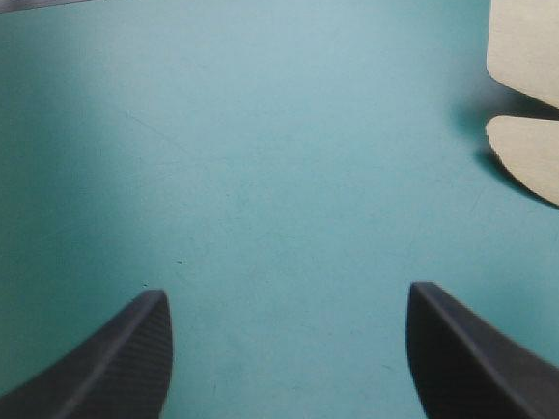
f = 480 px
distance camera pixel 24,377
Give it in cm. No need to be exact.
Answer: 30 cm.
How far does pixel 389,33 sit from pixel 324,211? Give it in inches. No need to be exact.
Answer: 12 in.
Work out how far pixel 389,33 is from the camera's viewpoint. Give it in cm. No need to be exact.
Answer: 58 cm.
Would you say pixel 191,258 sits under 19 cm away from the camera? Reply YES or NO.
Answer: NO.
